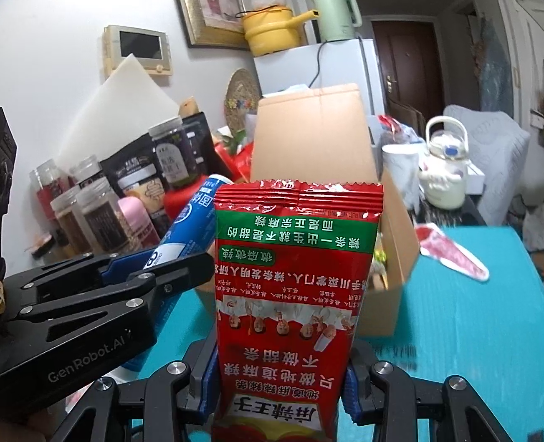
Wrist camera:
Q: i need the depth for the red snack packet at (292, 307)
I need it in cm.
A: about 7.7 cm
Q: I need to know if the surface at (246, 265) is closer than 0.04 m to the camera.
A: nope
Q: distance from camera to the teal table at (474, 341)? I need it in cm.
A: about 20.4 cm
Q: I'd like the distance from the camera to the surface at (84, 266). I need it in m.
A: about 0.123 m
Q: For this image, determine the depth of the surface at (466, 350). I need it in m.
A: about 0.199 m
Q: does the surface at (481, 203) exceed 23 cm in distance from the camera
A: yep
